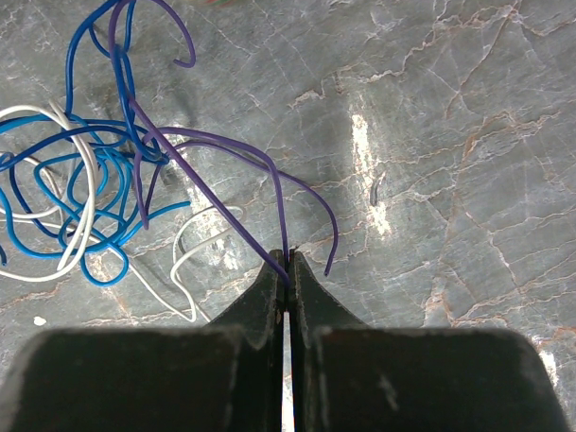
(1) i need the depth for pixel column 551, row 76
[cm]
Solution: 15.1 centimeters
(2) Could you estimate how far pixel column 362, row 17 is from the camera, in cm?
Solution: 14.8 centimeters
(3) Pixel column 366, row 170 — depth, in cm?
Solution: 17.0 centimeters
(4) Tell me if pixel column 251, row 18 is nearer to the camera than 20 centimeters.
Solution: yes
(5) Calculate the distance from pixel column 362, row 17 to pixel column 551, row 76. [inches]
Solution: 3.3 inches
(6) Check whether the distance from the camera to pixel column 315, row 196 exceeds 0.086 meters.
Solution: yes
